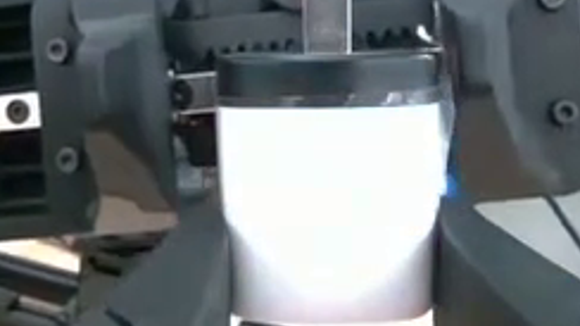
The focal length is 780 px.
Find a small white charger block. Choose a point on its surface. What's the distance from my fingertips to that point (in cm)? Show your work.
Where the fingertips would meet: pixel (346, 249), depth ≈ 10.9 cm
Small white charger block: pixel (331, 117), depth ≈ 9.5 cm
Ahead = object depth − fingertip depth = 9.5 − 10.9 = -1.4 cm
Right of the fingertips ≈ -0.3 cm
Down from the fingertips ≈ -1.8 cm
Distance = √(ahead² + right² + down²) = √((-1.4)² + (-0.3)² + (-1.8)²) = 2.3 cm
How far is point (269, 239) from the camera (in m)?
0.098
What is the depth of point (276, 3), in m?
0.190
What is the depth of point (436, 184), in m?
0.099
